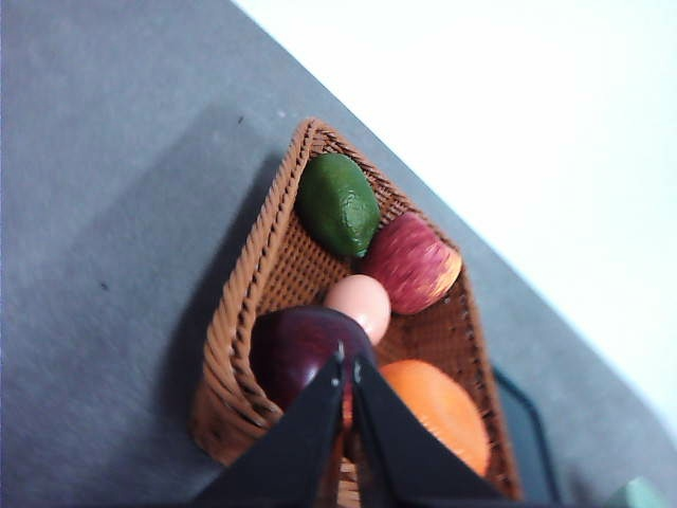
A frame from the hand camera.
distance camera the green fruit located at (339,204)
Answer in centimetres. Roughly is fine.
About 35 centimetres
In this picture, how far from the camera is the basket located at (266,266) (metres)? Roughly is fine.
About 0.22 metres
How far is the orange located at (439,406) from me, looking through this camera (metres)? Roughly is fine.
About 0.24 metres
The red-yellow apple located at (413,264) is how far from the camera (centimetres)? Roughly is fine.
About 35 centimetres
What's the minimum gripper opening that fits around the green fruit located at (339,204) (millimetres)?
About 58 millimetres
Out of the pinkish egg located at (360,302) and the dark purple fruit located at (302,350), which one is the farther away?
The pinkish egg
